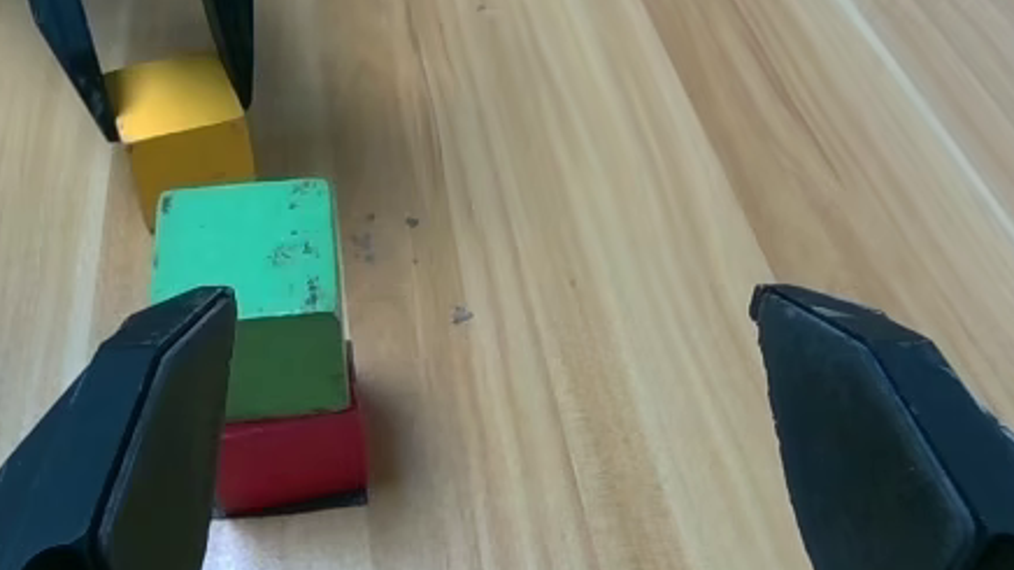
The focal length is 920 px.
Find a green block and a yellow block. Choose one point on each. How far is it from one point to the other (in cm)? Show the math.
Green block: pixel (259, 238), depth ≈ 20.9 cm
Yellow block: pixel (182, 119), depth ≈ 29.5 cm
Offset across the image ≈ 5.7 cm
Depth offset = 29.5 - 20.9 = 8.6 cm
Distance = √(offset across the image² + depth offset²) = √(5.7² + 8.6²) = 10.3 cm
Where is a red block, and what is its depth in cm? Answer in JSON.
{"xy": [301, 459], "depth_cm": 23.3}
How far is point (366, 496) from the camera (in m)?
0.248
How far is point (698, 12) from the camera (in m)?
0.392
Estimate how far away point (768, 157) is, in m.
0.334
